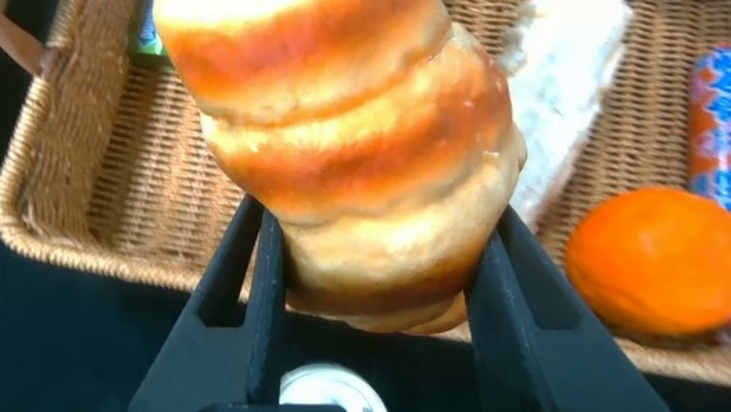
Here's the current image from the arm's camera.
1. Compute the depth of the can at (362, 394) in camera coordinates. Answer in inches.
8.8 in
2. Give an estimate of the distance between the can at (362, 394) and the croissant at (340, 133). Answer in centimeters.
17.8 cm
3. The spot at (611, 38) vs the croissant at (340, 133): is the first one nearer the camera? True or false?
false
